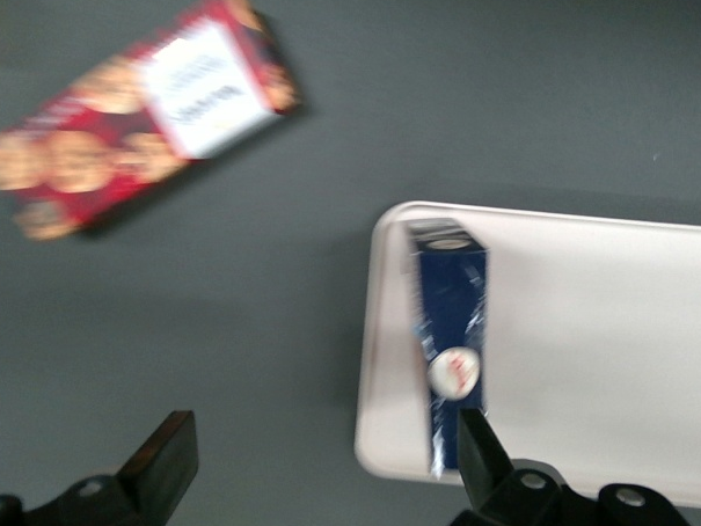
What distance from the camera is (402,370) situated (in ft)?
1.259

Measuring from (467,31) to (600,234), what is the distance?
0.185 m

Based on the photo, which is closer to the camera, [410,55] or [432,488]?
[410,55]

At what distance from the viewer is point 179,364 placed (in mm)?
405

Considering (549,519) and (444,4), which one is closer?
(549,519)

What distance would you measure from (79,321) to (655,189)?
19.41 inches

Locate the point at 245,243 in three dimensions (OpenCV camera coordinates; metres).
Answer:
(-0.087, -0.016, 0.374)

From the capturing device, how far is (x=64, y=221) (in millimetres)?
351

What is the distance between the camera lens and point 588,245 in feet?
1.143

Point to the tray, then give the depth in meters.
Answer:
(610, 342), 0.366 meters

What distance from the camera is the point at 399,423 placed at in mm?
395

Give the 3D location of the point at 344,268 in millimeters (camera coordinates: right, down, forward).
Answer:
(-5, 4, 372)

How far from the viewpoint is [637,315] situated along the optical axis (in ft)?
1.176

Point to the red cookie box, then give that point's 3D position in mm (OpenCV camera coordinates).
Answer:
(140,111), at (-147, -106, 317)

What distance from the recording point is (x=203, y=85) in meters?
0.311

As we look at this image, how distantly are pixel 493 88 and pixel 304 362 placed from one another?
27.0 centimetres

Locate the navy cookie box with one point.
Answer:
(451,342)

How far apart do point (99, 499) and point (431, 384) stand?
6.63 inches

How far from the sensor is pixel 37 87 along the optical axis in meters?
0.354
